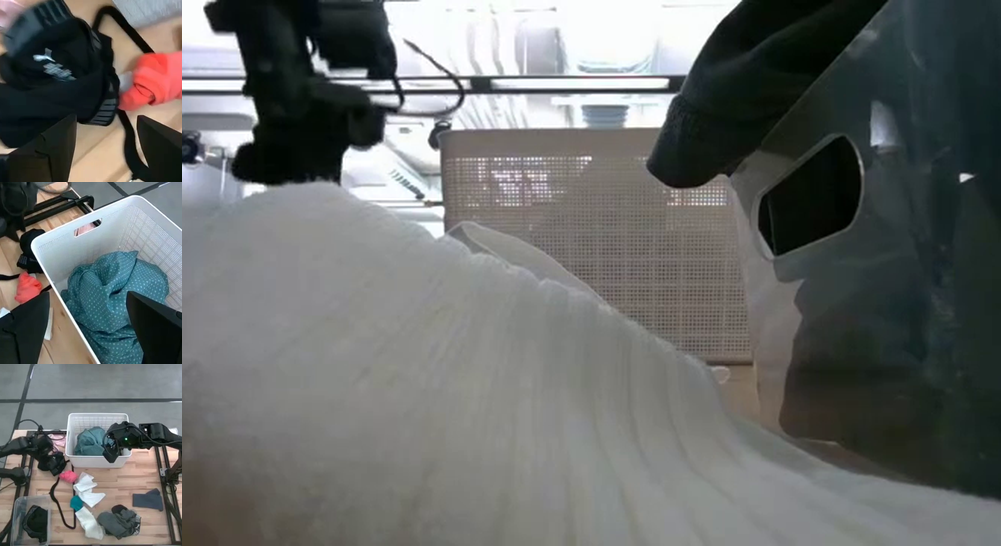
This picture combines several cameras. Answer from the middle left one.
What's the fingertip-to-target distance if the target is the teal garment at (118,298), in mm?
199 mm.

